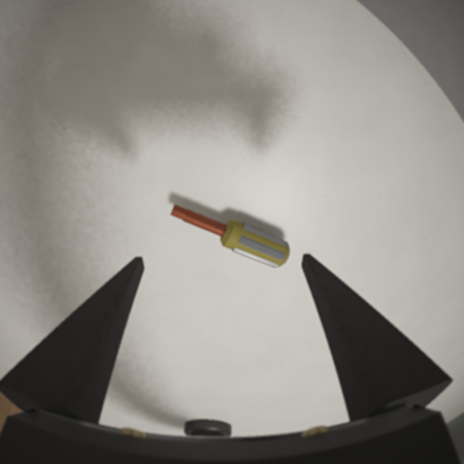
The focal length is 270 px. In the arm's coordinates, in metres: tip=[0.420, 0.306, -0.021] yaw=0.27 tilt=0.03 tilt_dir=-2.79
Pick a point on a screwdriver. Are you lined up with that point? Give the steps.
Screwdriver: pixel (240, 237)
Spot straight below the gripper: (224, 197)
Gap right in the image ≈ 0.010 m
Gap up in the image ≈ -0.020 m
Image right, in the arm's axes = (cos(yaw), sin(yaw)) = (cos(0.27), sin(0.27)) = (0.964, 0.267)
Image up, in the arm's axes = (-sin(yaw), cos(yaw)) = (-0.267, 0.964)
Move = gap right · image right + gap up · image up = 0.010 · (0.964, 0.267) + (-0.020) · (-0.267, 0.964) = (0.015, -0.017) m
Target = tip + move = (0.420, 0.306) + (0.015, -0.017) = (0.435, 0.289) m
Length of the move = √(0.015² + (-0.017)²) = 0.023 m
Lined up (within 0.02 m)? 0.023 ≥ 0.02, so no
